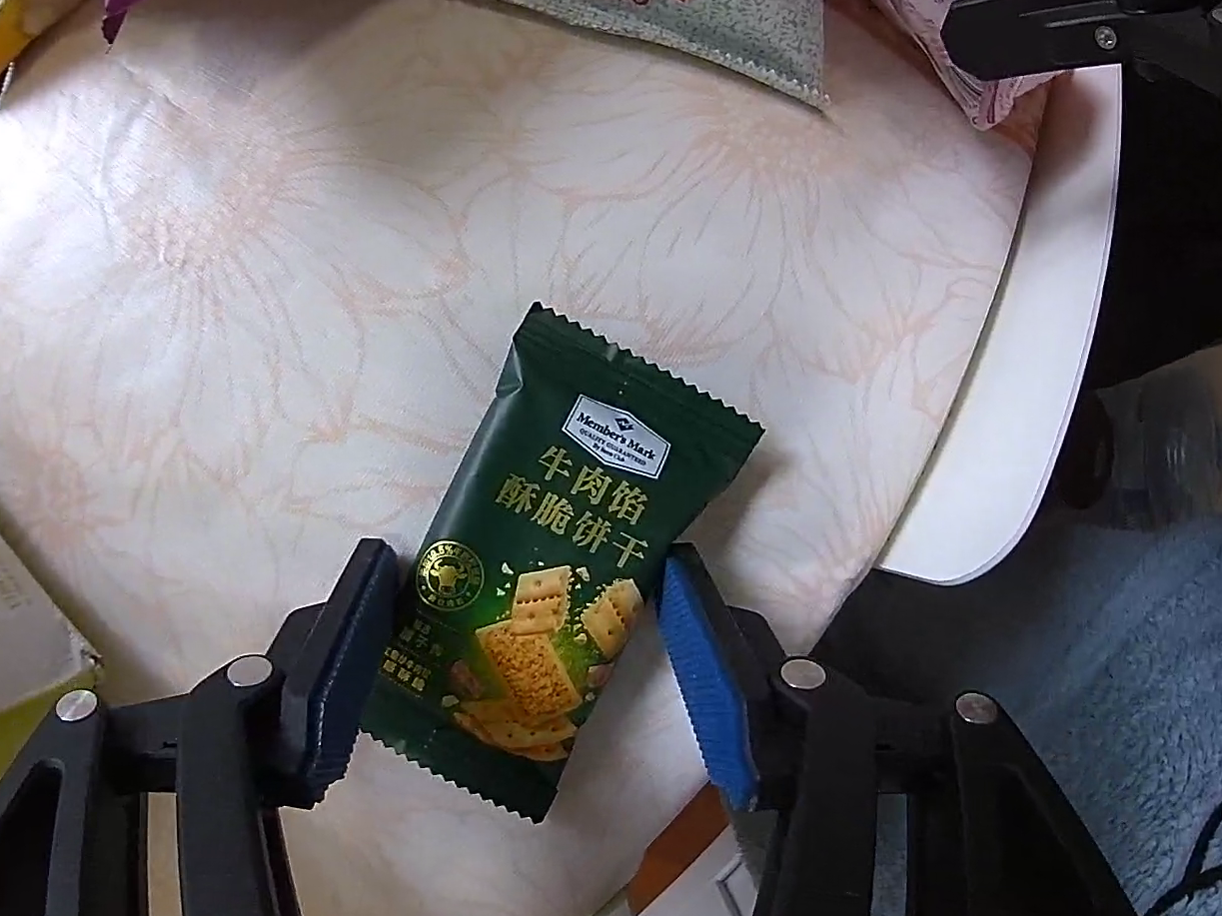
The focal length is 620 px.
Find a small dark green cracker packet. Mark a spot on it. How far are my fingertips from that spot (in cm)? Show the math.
Where the fingertips would meet: at (526, 564), depth ≈ 13.1 cm
Small dark green cracker packet: at (592, 458), depth ≈ 10.7 cm
Forward = object depth - fingertip depth = 10.7 - 13.1 = -2.4 cm
Right of the fingertips ≈ 1.2 cm
Down from the fingertips ≈ -2.5 cm
Distance = sqrt(forward^2 + right^2 + down^2) = sqrt((-2.4)^2 + 1.2^2 + (-2.5)^2) = 3.7 cm
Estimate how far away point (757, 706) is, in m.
0.070
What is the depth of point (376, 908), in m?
0.110
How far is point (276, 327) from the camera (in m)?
0.125
